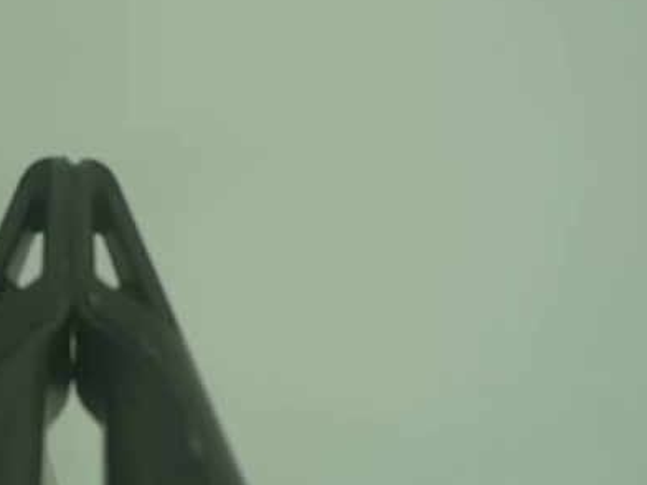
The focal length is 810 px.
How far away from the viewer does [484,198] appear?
0.601 m

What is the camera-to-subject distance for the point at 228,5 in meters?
0.494

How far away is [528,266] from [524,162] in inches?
3.57

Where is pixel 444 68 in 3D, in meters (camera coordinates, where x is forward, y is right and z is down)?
(0.536, 0.074, -0.110)

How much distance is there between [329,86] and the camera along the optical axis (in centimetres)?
53.5

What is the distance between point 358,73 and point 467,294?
206mm

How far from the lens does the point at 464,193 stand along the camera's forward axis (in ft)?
1.957

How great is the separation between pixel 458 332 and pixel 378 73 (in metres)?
0.237

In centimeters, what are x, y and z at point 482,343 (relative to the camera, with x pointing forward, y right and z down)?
(68.9, 11.6, 7.6)

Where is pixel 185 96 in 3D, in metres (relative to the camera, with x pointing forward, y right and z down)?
(0.526, -0.087, -0.096)

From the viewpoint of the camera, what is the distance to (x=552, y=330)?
2.243 feet

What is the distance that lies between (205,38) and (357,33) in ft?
0.304

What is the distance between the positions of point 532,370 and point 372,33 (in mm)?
322

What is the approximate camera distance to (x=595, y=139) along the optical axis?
57.7 cm

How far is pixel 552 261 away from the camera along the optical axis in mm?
641

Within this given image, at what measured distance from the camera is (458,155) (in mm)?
577

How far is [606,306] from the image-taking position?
0.671 meters
